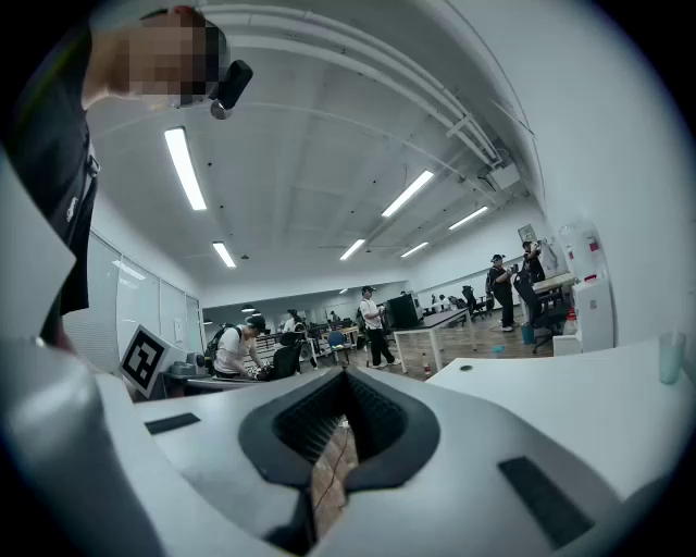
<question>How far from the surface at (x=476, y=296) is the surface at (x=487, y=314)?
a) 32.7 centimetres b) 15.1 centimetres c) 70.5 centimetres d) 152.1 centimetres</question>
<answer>c) 70.5 centimetres</answer>
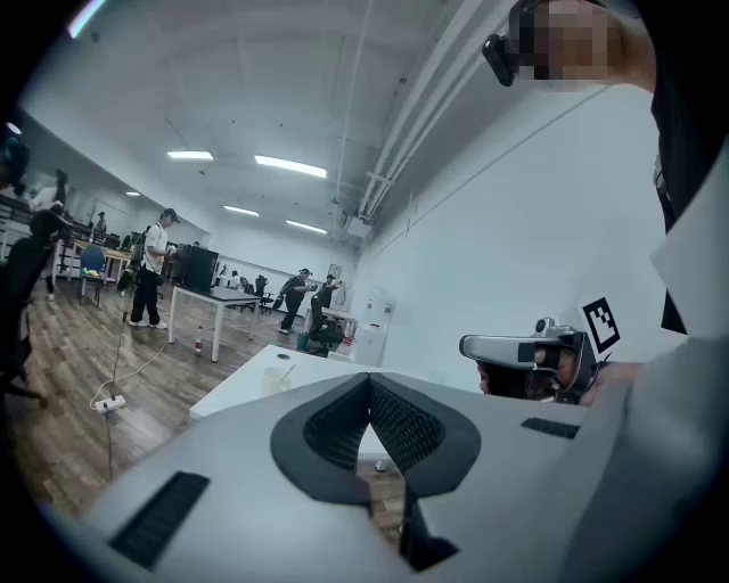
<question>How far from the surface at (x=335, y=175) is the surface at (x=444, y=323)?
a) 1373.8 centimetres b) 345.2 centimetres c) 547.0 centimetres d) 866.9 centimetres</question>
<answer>b) 345.2 centimetres</answer>
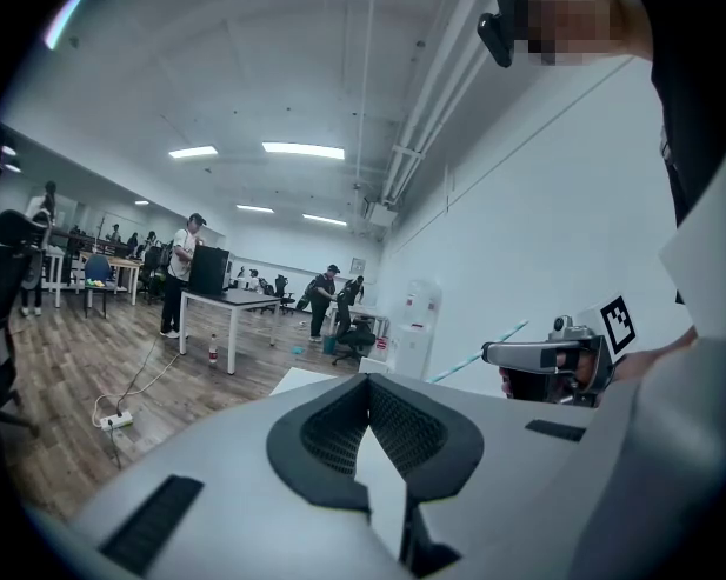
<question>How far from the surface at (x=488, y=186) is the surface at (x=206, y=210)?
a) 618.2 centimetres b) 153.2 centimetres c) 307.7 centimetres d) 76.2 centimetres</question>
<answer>a) 618.2 centimetres</answer>
